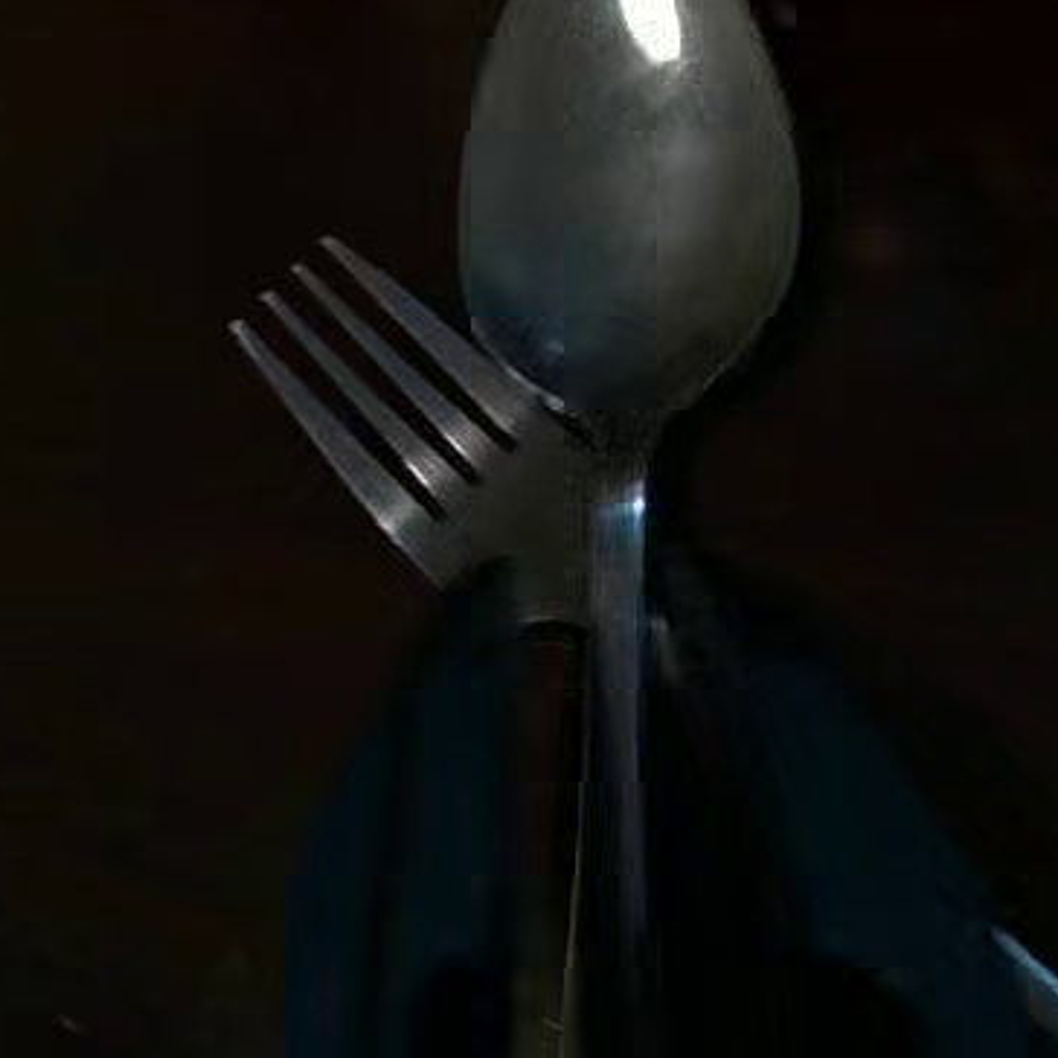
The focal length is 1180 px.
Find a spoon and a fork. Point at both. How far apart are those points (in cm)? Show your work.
Spoon: at (629, 196), depth ≈ 10.9 cm
Fork: at (466, 492), depth ≈ 11.6 cm
Gap across the image ≈ 3.2 cm
Depth gap = 11.6 - 10.9 = 0.7 cm
Total distance = √(gap across the image² + depth gap²) = √(3.2² + 0.7²) = 3.3 cm
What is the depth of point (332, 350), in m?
0.127
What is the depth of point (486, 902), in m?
0.071
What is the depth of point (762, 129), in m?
0.111
